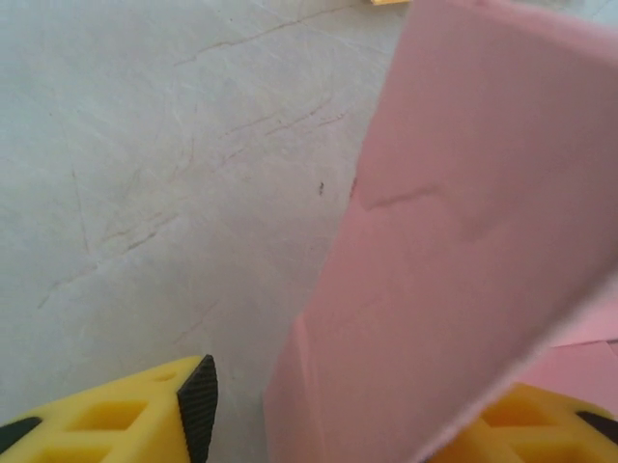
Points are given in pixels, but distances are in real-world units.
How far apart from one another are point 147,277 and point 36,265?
0.03m

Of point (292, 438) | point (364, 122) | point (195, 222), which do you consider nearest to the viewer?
point (292, 438)

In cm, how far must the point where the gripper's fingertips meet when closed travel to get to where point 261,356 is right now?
2.0

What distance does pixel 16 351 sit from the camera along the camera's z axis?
8.7 cm

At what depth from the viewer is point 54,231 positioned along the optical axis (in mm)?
94

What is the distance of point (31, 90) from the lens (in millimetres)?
97

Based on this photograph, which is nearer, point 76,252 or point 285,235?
point 76,252

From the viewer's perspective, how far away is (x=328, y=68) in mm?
132

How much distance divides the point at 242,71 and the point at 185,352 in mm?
86

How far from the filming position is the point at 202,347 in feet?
0.34

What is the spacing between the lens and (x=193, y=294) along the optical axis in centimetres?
10.4

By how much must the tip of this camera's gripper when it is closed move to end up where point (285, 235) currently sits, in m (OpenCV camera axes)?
(-0.006, -0.034, 0.023)

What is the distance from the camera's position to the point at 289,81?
0.13 meters

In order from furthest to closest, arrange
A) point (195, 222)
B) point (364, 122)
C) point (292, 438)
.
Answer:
point (364, 122), point (195, 222), point (292, 438)

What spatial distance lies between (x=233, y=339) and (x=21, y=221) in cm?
6.1

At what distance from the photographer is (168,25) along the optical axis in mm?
114

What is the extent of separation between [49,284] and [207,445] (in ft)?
0.18

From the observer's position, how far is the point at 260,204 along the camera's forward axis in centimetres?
11.5

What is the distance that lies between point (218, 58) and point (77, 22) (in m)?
0.04

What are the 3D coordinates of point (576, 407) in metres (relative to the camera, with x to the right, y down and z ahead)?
(0.046, 0.030, 0.063)

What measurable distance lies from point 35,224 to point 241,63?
75mm

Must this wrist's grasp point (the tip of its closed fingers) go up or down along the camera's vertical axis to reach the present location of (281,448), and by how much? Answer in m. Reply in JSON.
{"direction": "down", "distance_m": 0.019}

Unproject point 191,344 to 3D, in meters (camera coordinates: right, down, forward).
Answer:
(-0.030, 0.030, 0.101)

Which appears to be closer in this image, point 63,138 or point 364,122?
point 63,138

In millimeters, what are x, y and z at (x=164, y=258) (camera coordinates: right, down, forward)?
(-38, 7, 102)

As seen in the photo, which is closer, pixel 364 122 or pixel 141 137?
pixel 141 137

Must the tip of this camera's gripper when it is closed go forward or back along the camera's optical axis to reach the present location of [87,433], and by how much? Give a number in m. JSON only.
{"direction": "back", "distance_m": 0.035}
